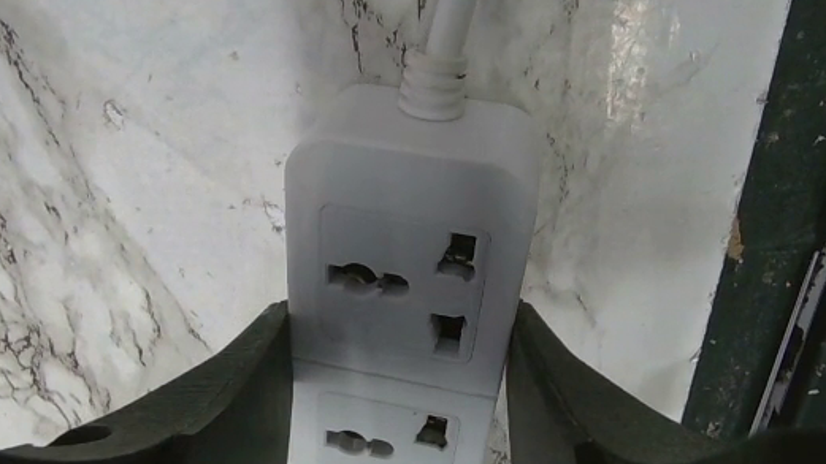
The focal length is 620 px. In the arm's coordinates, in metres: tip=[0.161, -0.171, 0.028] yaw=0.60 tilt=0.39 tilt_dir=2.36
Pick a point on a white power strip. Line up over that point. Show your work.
White power strip: pixel (411, 212)
Spot straight below the gripper: (403, 318)
Offset right in the picture ≈ 0.004 m
Offset up in the picture ≈ 0.038 m
Picture right, in the arm's axes = (cos(yaw), sin(yaw)) = (cos(0.60), sin(0.60)) = (0.825, 0.565)
Picture up, in the arm's axes = (-sin(yaw), cos(yaw)) = (-0.565, 0.825)
Move = offset right · picture right + offset up · picture up = 0.004 · (0.825, 0.565) + 0.038 · (-0.565, 0.825) = (-0.018, 0.034) m
Target = tip + move = (0.161, -0.171) + (-0.018, 0.034) = (0.143, -0.137) m
Length of the move = √((-0.018)² + 0.034²) = 0.038 m
Lined up before the move (within 0.02 m)? 0.038 ≥ 0.02, so no
